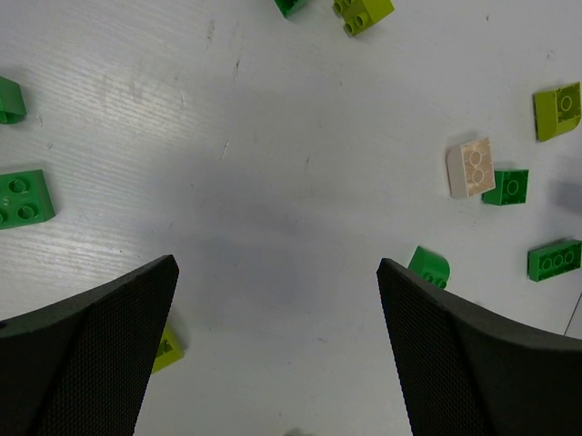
In the left-right direction, the yellow-green brick @ 360,14 is displaced from the claw by 52 mm right.
Relative to my fingers, the green lego @ 556,106 is on my right.
The lateral offset of the green brick @ 25,199 from the gripper fingertips is 153 mm left.
The approach depth from the fingertips to the green brick @ 25,199 is about 60 mm.
